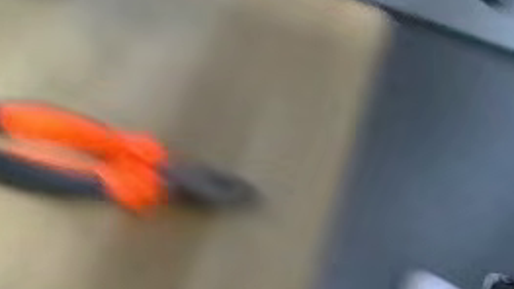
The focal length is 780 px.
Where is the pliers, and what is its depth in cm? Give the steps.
Position in the image: (71, 155)
Endpoints: (12, 141), (253, 201)
Size in pixels = sqrt((253 - 12)**2 + (201 - 141)**2) = 248 px
True size ~ 12.9 cm
Depth = focal length * true size / size in pixels = 780 * 12.9 / 248 = 40.6 cm
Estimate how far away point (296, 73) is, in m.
0.50
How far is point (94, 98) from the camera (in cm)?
44.1
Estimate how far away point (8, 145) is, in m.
0.40
